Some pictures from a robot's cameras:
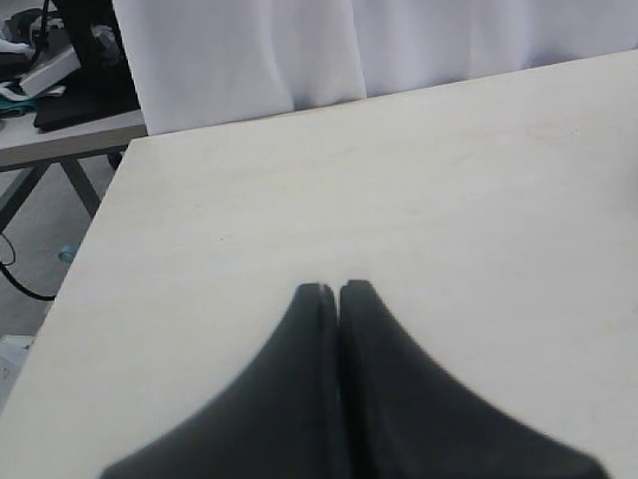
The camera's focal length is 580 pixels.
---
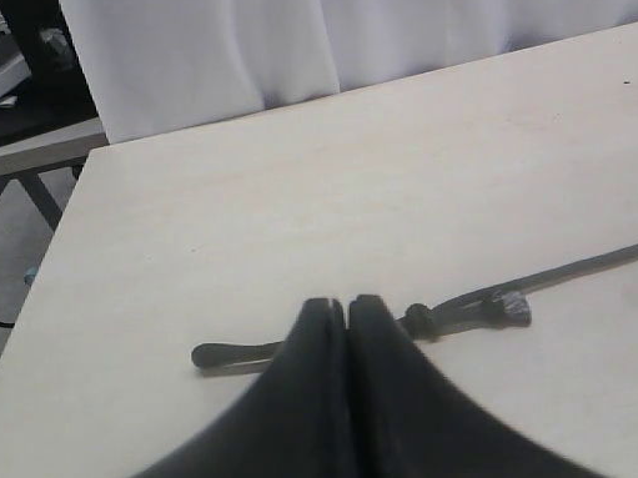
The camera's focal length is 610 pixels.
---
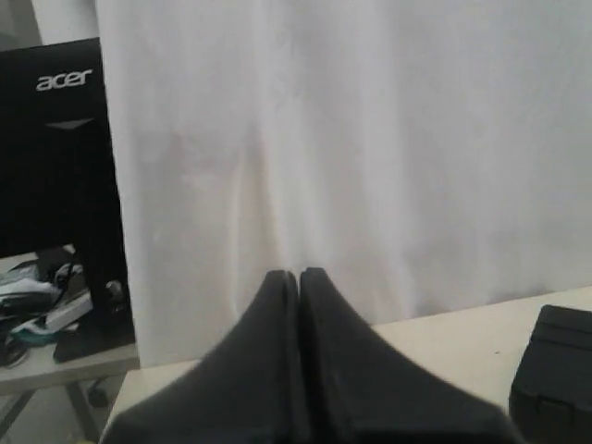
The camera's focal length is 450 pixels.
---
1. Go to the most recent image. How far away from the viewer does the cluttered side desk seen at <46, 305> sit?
~98.9 centimetres
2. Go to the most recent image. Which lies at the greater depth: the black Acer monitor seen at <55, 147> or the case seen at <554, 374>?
the black Acer monitor
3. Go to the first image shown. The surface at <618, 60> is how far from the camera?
~63.5 centimetres
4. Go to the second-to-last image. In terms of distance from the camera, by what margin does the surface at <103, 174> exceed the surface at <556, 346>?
~30.2 centimetres
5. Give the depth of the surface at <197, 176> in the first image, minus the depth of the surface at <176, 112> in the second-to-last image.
-9.4 centimetres
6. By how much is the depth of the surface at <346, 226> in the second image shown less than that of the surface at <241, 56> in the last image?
16.2 centimetres
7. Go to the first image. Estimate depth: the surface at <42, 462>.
~34.2 centimetres
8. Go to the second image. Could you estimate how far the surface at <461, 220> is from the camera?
~44.8 centimetres
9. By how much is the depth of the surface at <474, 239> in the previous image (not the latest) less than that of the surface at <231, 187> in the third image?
24.0 centimetres
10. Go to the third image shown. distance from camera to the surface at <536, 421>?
~44.8 centimetres
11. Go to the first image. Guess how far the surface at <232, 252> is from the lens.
~47.2 centimetres
